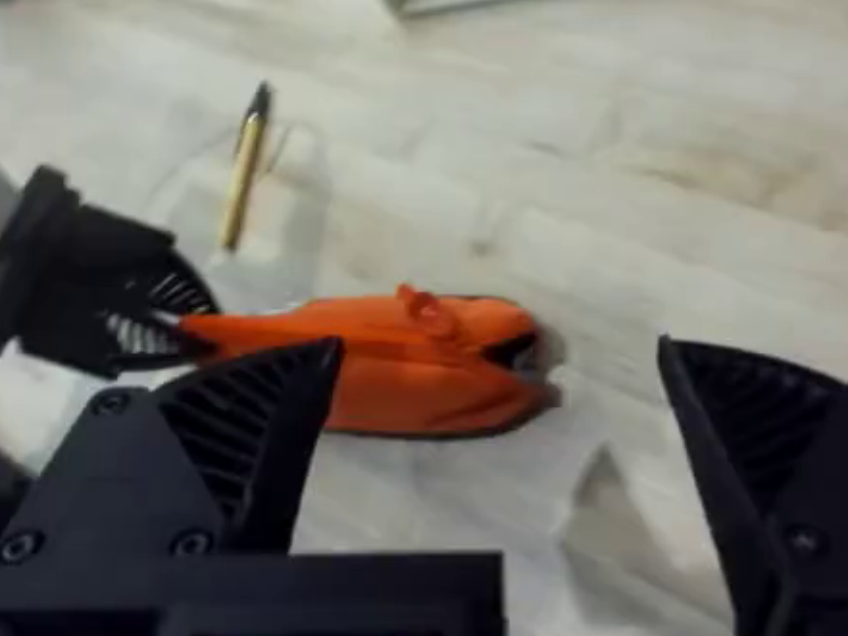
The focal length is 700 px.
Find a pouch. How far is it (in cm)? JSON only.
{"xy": [381, 367], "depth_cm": 38.6}
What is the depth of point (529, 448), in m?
0.429
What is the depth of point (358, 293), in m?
0.501
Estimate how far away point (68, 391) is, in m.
0.558
